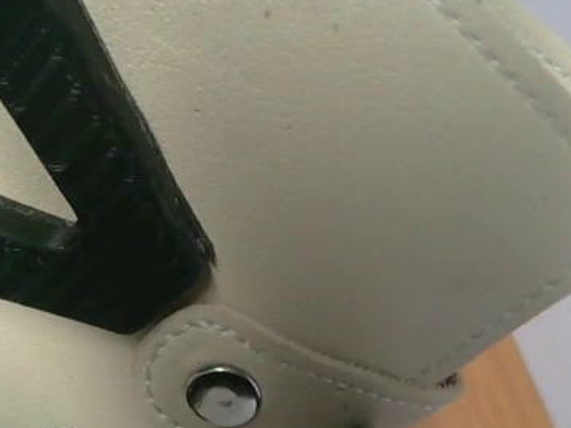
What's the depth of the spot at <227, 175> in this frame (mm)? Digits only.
72

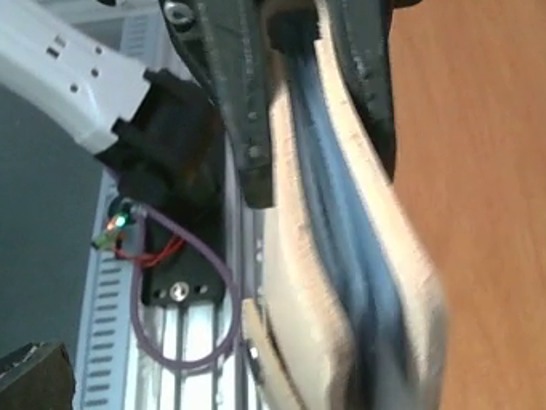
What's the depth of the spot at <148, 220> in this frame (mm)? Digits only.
575

